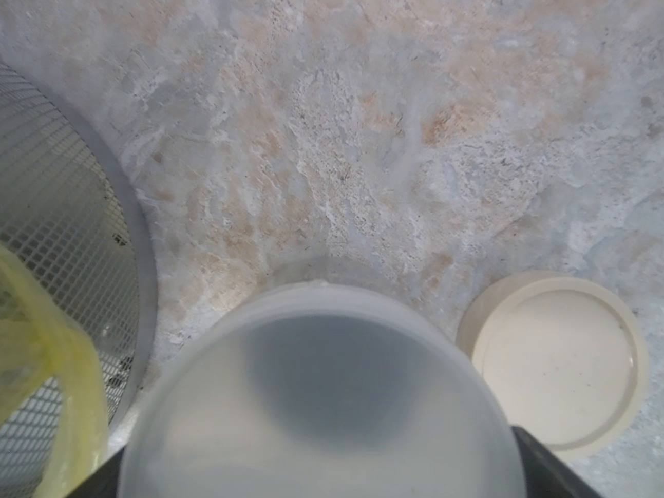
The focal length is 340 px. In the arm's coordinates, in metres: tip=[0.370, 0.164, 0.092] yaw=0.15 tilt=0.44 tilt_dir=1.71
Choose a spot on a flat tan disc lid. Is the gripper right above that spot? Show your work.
Flat tan disc lid: at (557, 363)
Where the gripper would land: (342, 352)
Offset right in the picture ≈ 0.100 m
Offset up in the picture ≈ 0.001 m
Picture right, in the arm's axes = (cos(yaw), sin(yaw)) = (cos(0.15), sin(0.15)) = (0.989, 0.149)
Picture up, in the arm's axes = (-sin(yaw), cos(yaw)) = (-0.149, 0.989)
Move = offset right * picture right + offset up * picture up = 0.100 * (0.989, 0.149) + 0.001 * (-0.149, 0.989) = (0.099, 0.016) m
New position = tip + move = (0.370, 0.164) + (0.099, 0.016) = (0.469, 0.180) m
Length of the move = sqrt(0.099^2 + 0.016^2) = 0.100 m
Lined up (within 0.02 m)? 0.100 >= 0.02, so no
